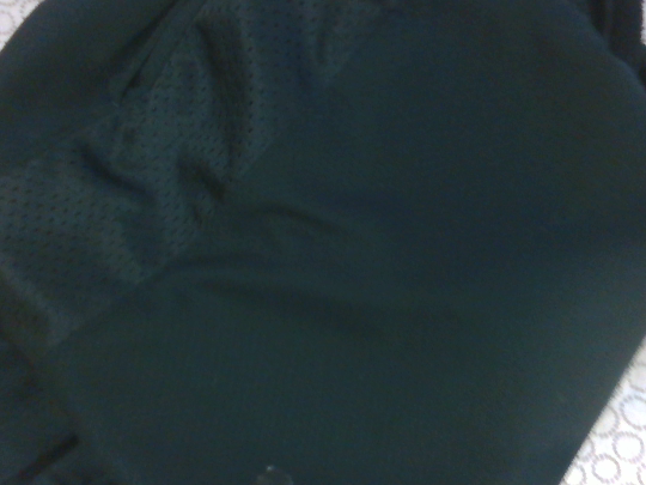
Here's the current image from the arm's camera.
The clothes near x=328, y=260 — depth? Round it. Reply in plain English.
The clothes near x=328, y=260 is at a depth of 36 cm.

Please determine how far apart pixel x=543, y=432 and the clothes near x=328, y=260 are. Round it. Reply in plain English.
The distance of pixel x=543, y=432 from the clothes near x=328, y=260 is about 13 cm.

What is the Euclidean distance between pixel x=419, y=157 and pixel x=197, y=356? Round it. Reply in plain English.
Pixel x=197, y=356 lies at a distance from pixel x=419, y=157 of about 15 cm.

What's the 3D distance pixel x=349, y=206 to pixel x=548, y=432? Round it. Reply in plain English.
The distance separating pixel x=349, y=206 and pixel x=548, y=432 is roughly 15 cm.

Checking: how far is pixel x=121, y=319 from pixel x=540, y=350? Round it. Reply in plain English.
Between pixel x=121, y=319 and pixel x=540, y=350, the distance is 21 cm.

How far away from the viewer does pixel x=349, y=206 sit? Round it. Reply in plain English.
From the viewpoint of this photo, pixel x=349, y=206 is 36 cm away.

